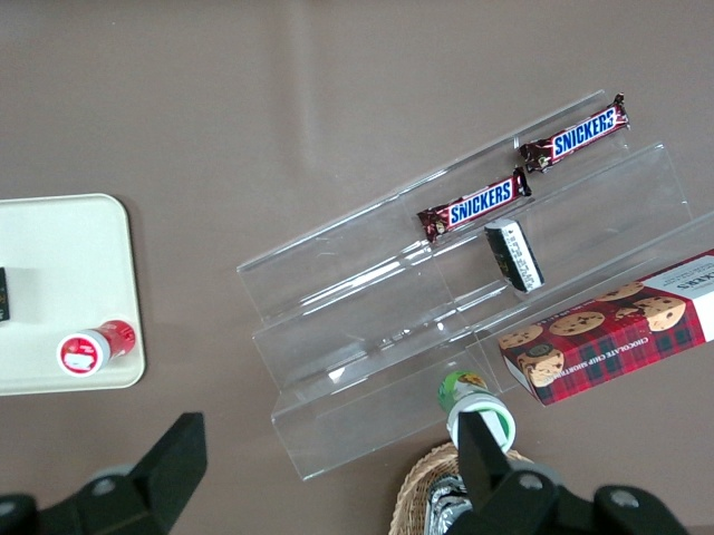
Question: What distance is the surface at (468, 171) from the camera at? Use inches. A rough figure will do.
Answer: Roughly 22 in.

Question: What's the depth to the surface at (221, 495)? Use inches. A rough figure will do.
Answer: Its depth is about 24 in.

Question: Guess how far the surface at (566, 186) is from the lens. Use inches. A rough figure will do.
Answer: It's 22 in away.

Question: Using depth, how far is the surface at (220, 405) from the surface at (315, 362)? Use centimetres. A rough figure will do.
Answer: About 14 cm.

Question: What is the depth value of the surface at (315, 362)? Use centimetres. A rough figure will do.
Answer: Its depth is about 58 cm.

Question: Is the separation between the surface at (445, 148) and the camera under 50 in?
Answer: yes

